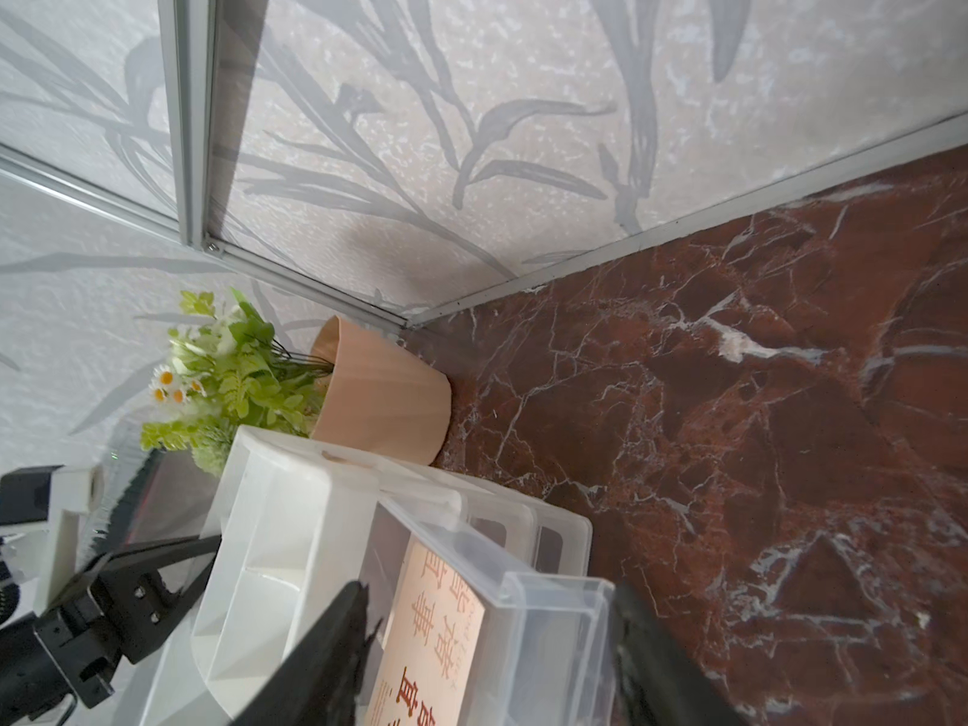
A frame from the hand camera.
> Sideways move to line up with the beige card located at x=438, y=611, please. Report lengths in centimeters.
Left 2.9 centimeters.
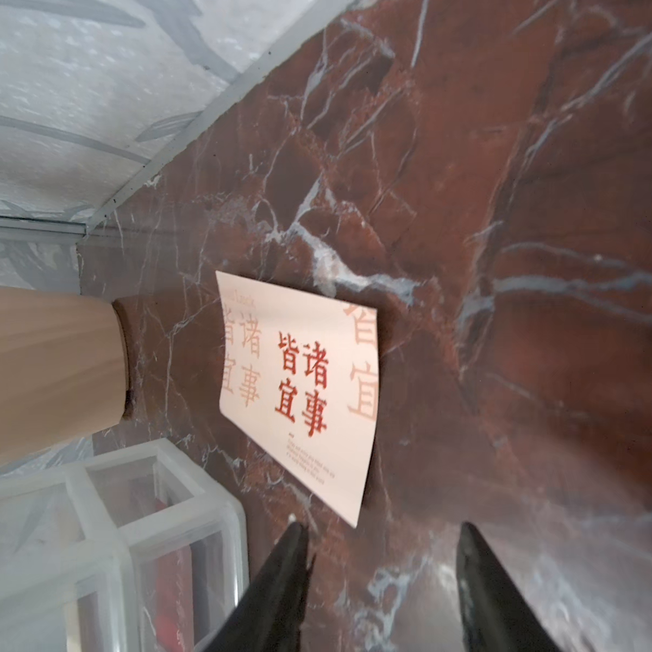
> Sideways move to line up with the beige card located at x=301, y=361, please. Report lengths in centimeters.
Left 4.2 centimeters.
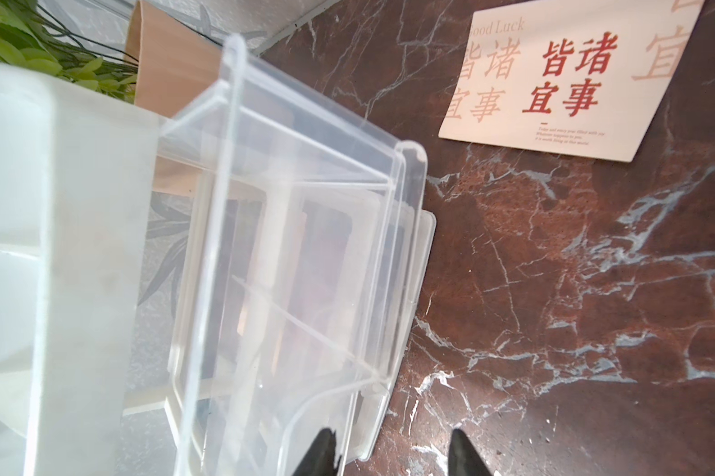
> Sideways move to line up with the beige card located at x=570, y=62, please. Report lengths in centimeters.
Right 12.0 centimeters.
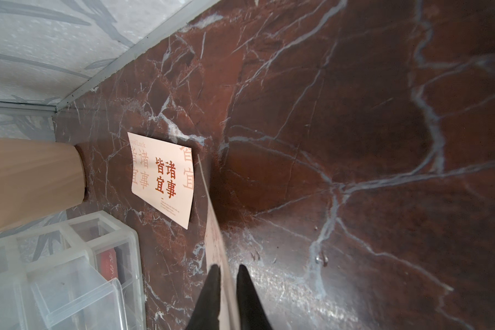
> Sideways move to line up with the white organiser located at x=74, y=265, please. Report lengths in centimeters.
Left 21.8 centimeters.
